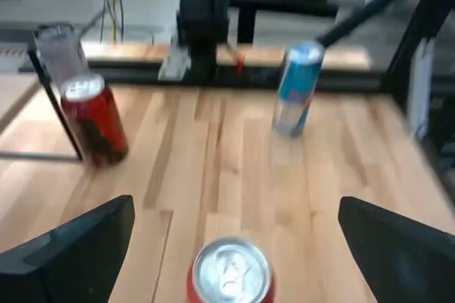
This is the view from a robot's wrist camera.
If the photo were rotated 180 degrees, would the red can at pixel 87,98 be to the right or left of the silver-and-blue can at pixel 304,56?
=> right
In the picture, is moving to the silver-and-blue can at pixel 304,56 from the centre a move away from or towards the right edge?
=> towards
